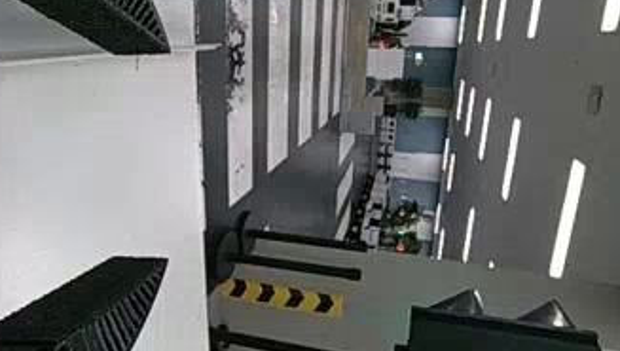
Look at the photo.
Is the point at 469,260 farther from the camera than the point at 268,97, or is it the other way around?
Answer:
point at 469,260
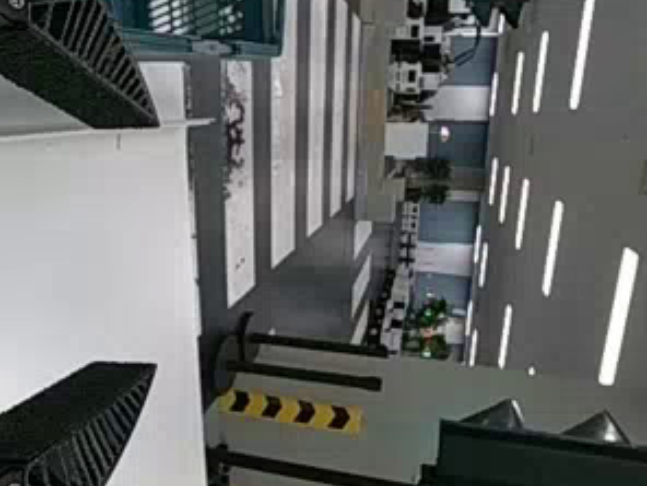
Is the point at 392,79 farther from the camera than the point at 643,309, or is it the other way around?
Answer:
point at 392,79
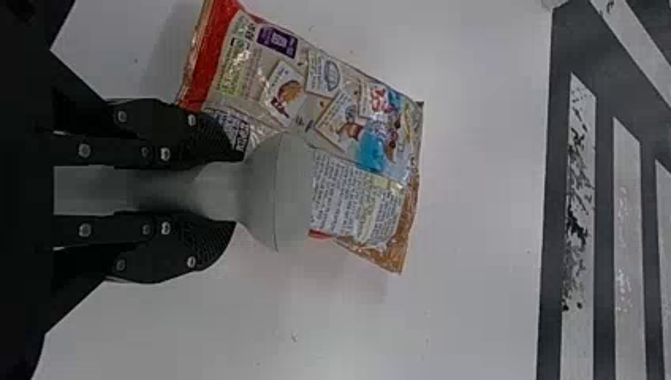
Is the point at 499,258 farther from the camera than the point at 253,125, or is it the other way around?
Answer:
point at 499,258
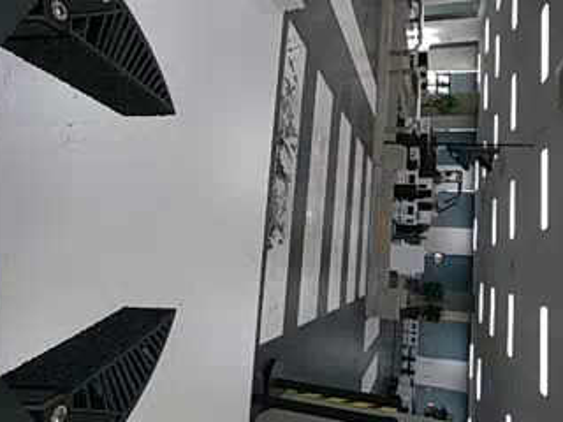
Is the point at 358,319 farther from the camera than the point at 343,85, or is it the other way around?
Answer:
point at 358,319
